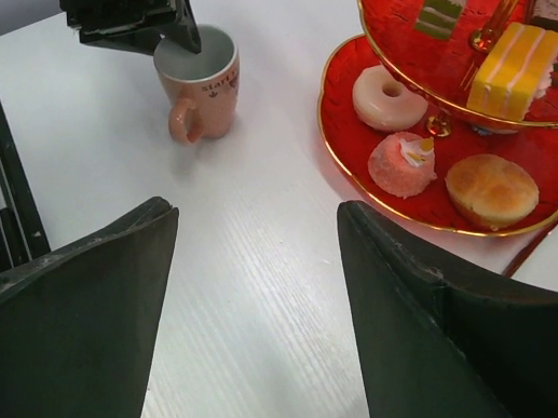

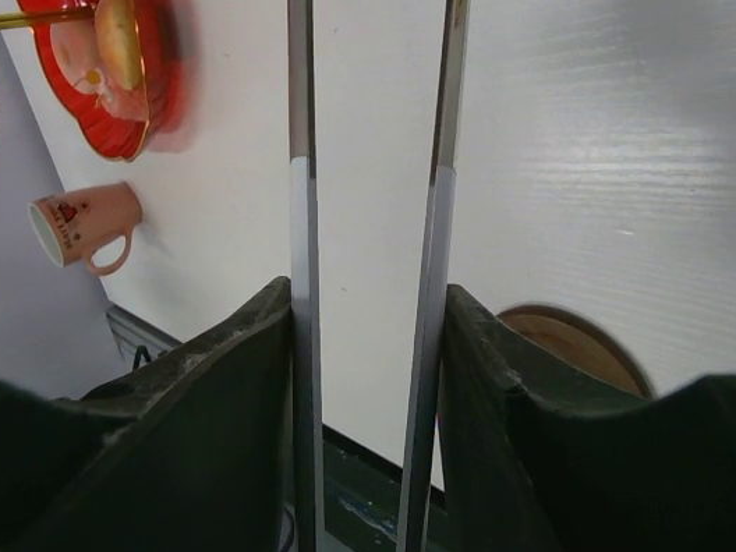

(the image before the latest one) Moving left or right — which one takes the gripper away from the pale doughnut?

left

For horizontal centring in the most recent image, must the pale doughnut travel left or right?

right

